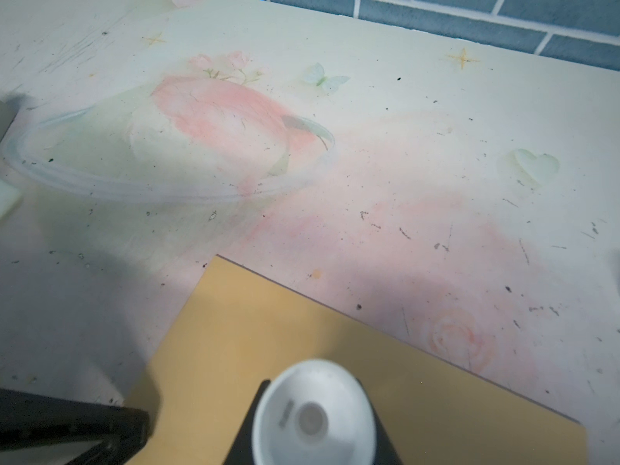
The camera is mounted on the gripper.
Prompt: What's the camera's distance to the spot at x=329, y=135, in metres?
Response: 0.228 m.

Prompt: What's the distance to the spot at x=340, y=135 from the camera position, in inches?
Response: 9.0 in.

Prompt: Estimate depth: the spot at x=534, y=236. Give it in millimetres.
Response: 183 mm.

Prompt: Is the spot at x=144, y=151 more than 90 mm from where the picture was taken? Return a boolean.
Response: True

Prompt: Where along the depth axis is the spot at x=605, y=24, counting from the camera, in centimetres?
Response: 27.7 cm.

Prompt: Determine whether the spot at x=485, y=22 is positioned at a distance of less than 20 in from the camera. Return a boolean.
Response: True

